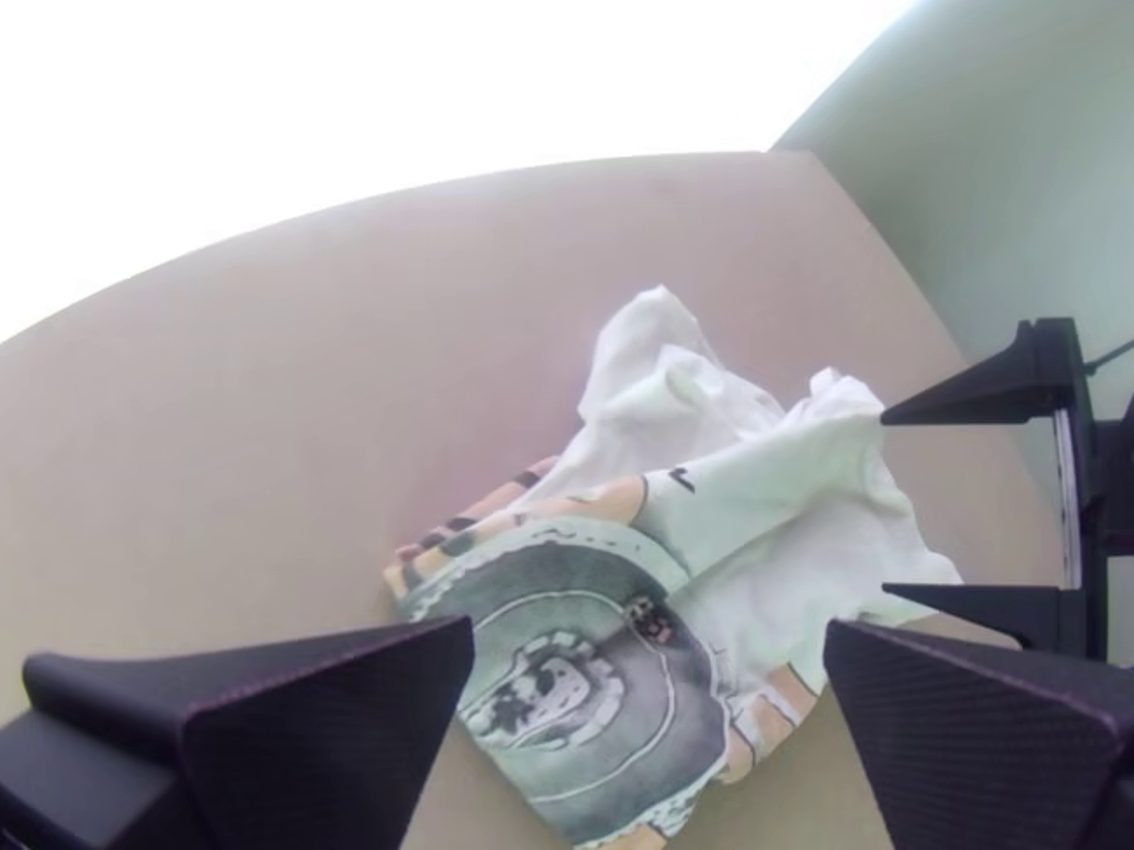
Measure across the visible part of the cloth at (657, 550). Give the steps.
Actual size ≈ 17.8 cm
Edges: (565, 447), (805, 714)
Size in pixels = √((805 − 565)² + (714 − 447)²) = 359 px
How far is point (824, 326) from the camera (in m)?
0.50
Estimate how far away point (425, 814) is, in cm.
22.9
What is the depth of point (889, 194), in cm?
158.8
